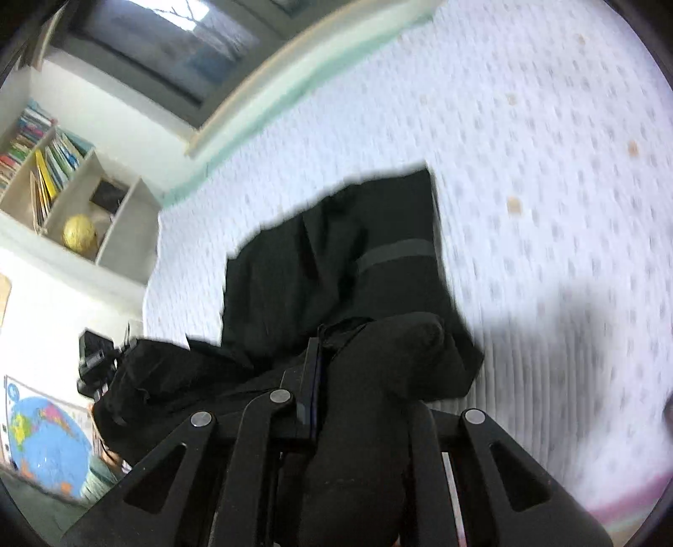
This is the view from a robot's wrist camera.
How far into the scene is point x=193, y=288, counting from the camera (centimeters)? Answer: 74.0 centimeters or so.
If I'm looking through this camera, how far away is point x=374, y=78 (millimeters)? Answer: The depth is 511 millimeters.
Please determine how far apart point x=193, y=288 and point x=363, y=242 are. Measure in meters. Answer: 0.637 meters or so.
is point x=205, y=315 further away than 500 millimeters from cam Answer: yes
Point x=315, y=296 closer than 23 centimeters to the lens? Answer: no
